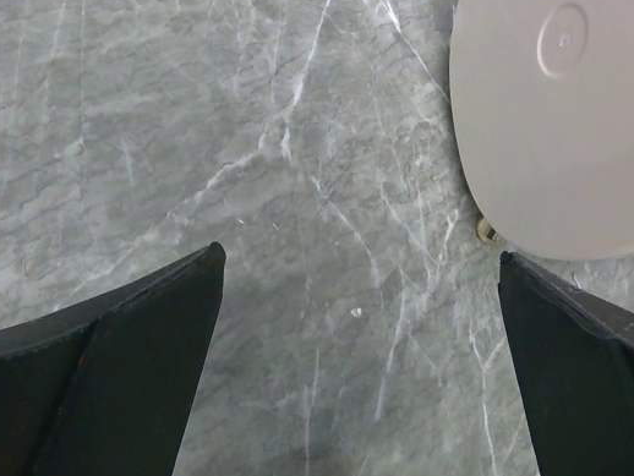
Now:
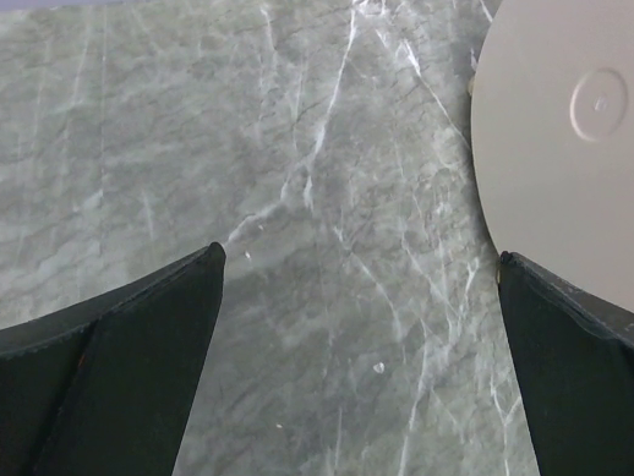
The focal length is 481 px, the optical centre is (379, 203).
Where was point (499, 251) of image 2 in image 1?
[479, 205]
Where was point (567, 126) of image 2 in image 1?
[534, 66]
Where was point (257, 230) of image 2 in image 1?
[235, 178]
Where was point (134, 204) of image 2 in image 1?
[113, 152]
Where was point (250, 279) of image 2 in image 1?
[228, 224]
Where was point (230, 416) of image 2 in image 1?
[209, 353]
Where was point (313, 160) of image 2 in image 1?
[291, 112]
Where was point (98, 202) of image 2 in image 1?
[78, 149]
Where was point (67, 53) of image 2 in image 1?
[47, 7]
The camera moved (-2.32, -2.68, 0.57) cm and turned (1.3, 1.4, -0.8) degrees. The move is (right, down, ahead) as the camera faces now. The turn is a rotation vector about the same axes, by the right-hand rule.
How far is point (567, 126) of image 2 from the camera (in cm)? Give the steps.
In image 1: (534, 66)
Lens distortion: small
Corrected for the turn = (534, 66) rotated by (-1.3, -1.4, 0.8) degrees = (522, 81)
Disparity in x = 522 − 567 = -45 px
Pixels from centre = 522 − 379 = 143 px
Depth = (focal length × move right − pixels from centre × move ahead) / disparity = (481 × (-2.32) − 143 × 0.57) / (-45) = (-1115.92 − 81.51) / (-45) = -1197.43 / (-45) = 26.6 cm
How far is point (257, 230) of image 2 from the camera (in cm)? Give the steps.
In image 1: (235, 178)
Lens distortion: small
Corrected for the turn = (235, 178) rotated by (-1.3, -1.4, 0.8) degrees = (223, 187)
Disparity in y = 187 − 230 = -43 px
Pixels from centre = 187 − 203 = -16 px
Depth = (focal length × move down − pixels from centre × move ahead) / disparity = (481 × (-2.68) − (-16) × 0.57) / (-43) = (-1289.08 − (-9.12)) / (-43) = -1279.96 / (-43) = 29.8 cm
